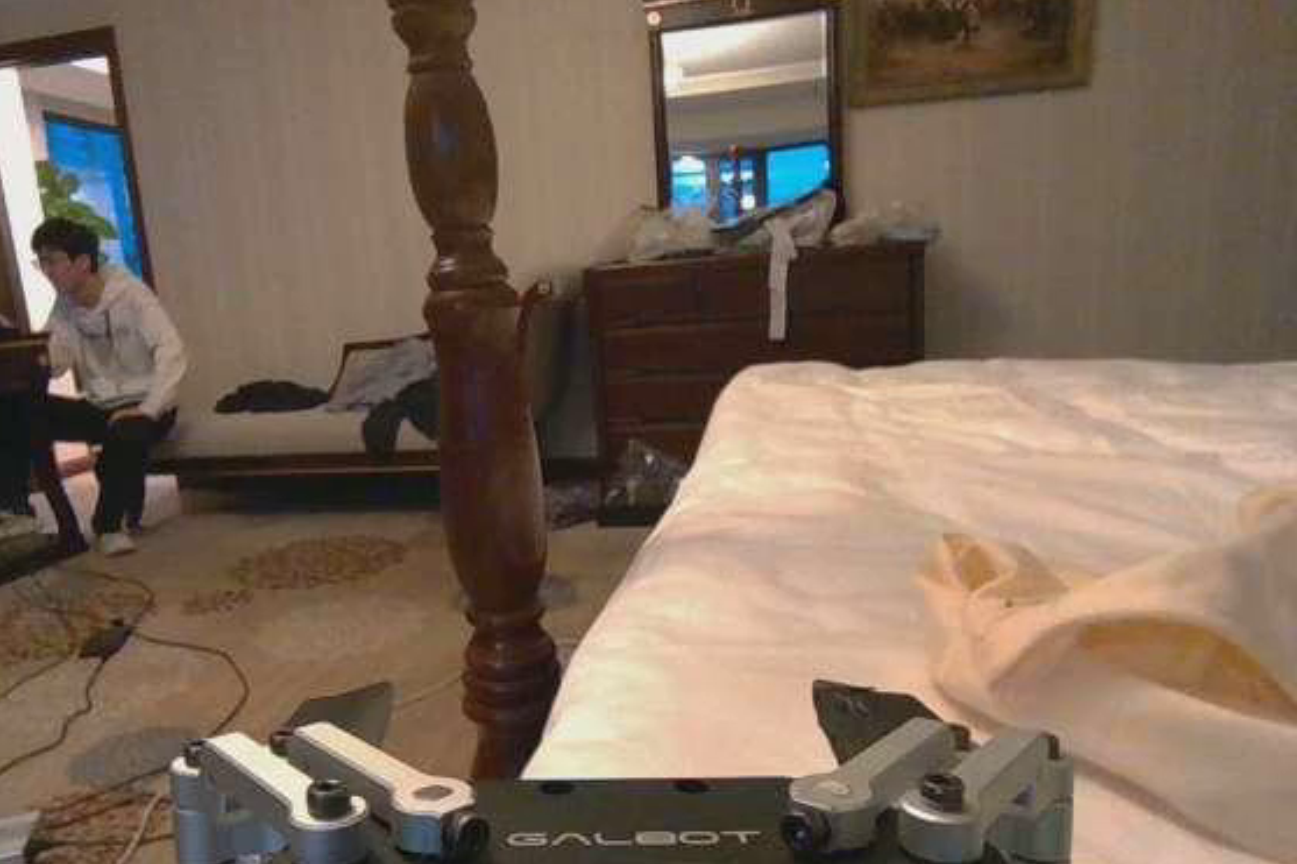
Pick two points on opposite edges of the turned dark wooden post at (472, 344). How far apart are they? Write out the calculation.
Physical size ~ 7.7 cm
Edge pixels: (435, 349), (518, 340)
Size in the image = sqrt((518 - 435)**2 + (349 - 340)**2) = 83 px
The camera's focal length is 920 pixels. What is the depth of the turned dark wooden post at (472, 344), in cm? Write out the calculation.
Depth = focal length * physical size / size in the image = 920 * 7.7 / 83 = 85.3 cm
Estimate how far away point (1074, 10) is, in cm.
324.5
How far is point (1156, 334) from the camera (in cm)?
343.5
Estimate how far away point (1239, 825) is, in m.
0.32
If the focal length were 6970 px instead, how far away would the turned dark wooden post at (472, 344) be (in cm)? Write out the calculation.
Depth = focal length * physical size / size in the image = 6970 * 7.7 / 83 = 646.6 cm
